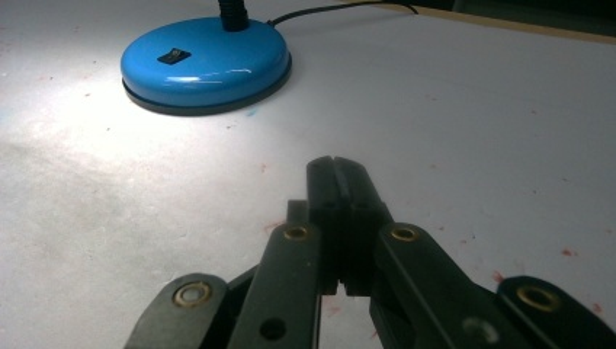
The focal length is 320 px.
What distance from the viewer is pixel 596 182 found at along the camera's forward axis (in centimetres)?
17.9

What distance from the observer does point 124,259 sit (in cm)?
14.7

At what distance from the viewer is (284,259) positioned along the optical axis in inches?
2.49

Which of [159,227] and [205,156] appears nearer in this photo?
[159,227]

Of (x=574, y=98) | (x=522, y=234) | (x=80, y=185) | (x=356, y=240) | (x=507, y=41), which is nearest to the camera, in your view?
(x=356, y=240)

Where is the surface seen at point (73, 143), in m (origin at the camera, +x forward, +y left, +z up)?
(0.210, 0.157, 0.021)

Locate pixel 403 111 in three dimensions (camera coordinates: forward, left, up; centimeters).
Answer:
(23.3, -7.1, 4.6)

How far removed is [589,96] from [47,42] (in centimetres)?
50.5

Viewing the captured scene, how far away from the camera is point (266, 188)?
179 mm

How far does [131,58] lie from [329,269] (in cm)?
24.8

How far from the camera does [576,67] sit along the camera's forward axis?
28.1 cm

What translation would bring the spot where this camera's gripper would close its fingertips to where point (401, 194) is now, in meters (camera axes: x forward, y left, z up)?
(0.062, -0.043, -0.004)

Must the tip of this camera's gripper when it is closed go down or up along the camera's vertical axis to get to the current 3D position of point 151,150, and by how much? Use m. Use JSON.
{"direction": "up", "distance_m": 0.022}

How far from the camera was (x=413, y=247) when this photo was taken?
2.61 inches

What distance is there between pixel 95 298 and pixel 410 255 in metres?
0.137

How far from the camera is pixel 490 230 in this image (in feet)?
0.513

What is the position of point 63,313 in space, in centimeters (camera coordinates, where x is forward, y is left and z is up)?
(13.0, 10.1, -5.8)

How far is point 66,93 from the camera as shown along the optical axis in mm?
256

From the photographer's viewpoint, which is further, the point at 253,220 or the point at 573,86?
the point at 573,86

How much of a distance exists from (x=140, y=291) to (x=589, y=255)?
0.669 feet

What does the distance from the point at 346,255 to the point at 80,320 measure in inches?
4.69

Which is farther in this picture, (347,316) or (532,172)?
(532,172)

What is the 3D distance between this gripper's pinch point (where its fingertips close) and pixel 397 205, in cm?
6.9

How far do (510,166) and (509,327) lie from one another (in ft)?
0.568

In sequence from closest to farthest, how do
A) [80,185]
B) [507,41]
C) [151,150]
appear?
[80,185]
[151,150]
[507,41]

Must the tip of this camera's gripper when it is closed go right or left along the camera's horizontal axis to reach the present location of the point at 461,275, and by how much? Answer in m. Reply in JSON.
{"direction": "right", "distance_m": 0.019}

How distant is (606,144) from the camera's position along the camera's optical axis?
0.668ft
